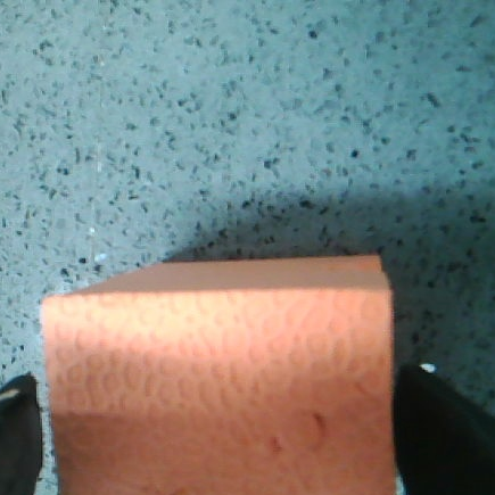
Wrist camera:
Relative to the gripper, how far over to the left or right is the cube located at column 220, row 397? 0.2 centimetres left
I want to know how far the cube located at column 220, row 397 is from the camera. 9.0 centimetres
